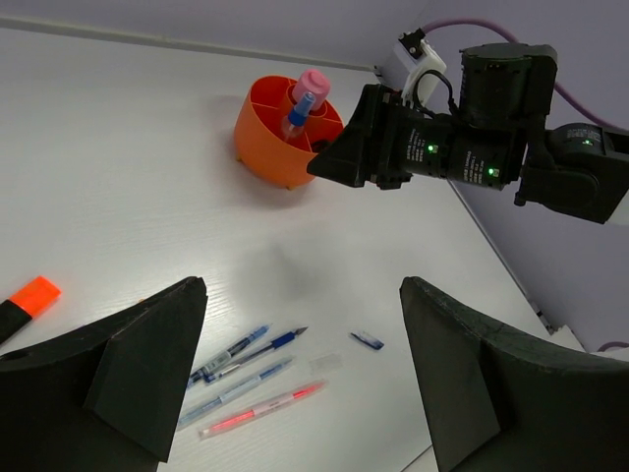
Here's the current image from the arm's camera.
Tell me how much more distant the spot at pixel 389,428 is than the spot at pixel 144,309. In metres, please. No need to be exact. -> 0.36
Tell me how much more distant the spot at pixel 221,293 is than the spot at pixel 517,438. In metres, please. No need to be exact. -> 0.38
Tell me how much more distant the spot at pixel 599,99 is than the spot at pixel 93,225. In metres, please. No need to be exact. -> 0.23
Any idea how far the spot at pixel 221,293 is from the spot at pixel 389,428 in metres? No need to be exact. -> 0.26
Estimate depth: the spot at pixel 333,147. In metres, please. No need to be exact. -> 0.41
